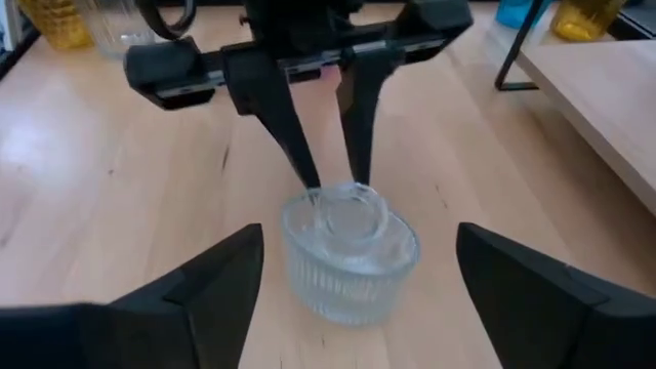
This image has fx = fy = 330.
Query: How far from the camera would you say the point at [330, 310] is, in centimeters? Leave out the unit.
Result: 19.1
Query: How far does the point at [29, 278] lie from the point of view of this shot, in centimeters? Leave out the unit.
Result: 20.4
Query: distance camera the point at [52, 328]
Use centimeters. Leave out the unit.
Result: 3.6
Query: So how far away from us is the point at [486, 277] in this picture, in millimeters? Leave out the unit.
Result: 90
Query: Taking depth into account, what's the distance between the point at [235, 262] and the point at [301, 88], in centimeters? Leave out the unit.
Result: 28.5
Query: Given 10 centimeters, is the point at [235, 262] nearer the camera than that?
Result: yes
